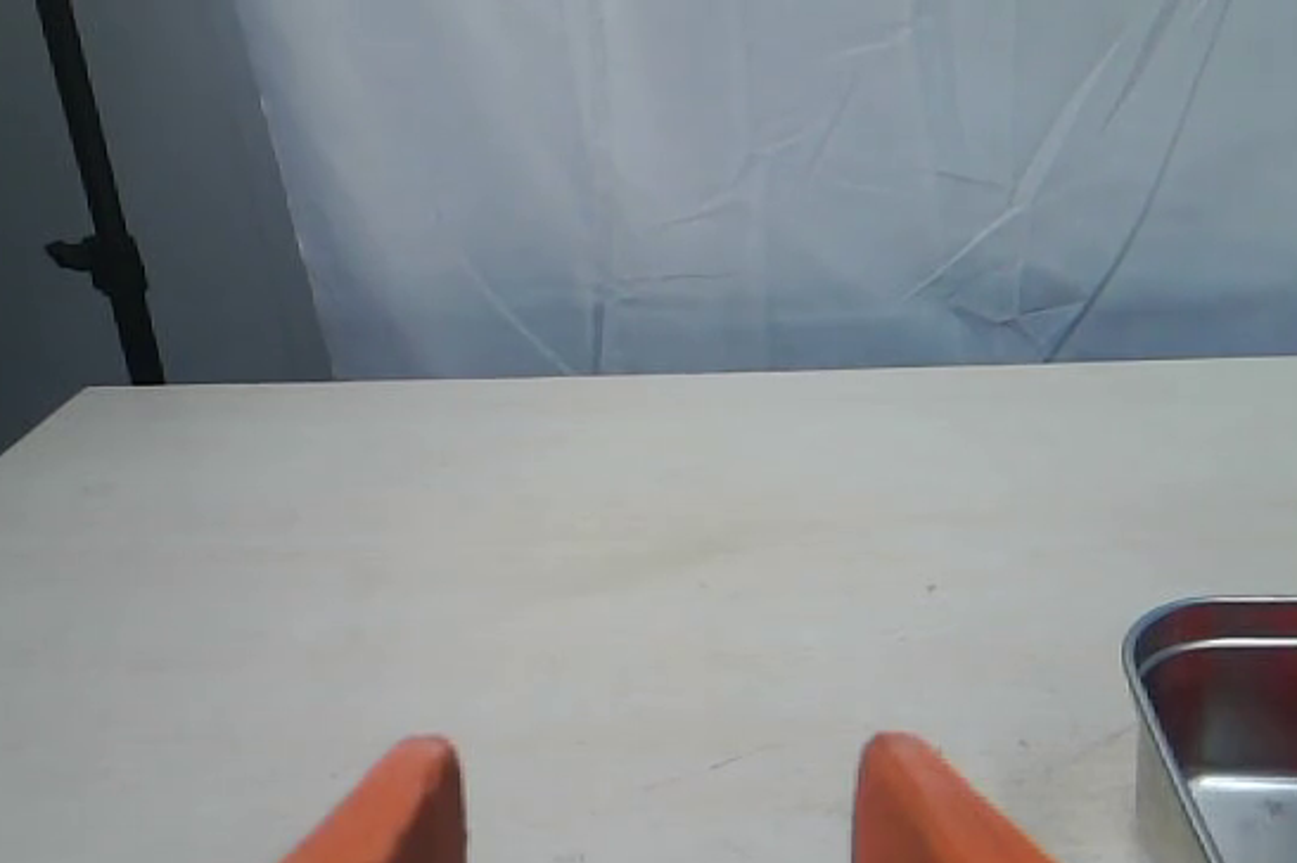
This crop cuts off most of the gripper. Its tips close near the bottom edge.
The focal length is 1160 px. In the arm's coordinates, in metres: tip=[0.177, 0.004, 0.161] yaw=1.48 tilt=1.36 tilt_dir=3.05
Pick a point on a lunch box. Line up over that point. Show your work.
Lunch box: at (1279, 795)
Going straight down, the gripper lands: below the image
Error right in the image: about 0.195 m
Error up in the image: about 0.182 m
Image right, in the arm's axes = (cos(yaw), sin(yaw)) = (cos(1.48), sin(1.48)) = (0.091, 0.996)
Image up, in the arm's axes = (-sin(yaw), cos(yaw)) = (-0.996, 0.091)
Move = error right * image right + error up * image up = 0.195 * (0.091, 0.996) + 0.182 * (-0.996, 0.091) = (-0.164, 0.211) m
Target = tip + move = (0.177, 0.004) + (-0.164, 0.211) = (0.013, 0.215) m
Distance to move = sqrt((-0.164)^2 + 0.211^2) = 0.267 m
Lined up to begin with (within 0.02 m)? 0.267 >= 0.02, so no
